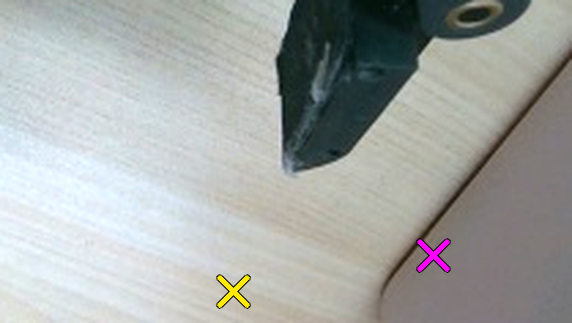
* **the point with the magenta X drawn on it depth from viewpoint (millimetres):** 171
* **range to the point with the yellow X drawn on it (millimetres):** 169
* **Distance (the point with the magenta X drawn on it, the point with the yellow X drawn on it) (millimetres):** 55
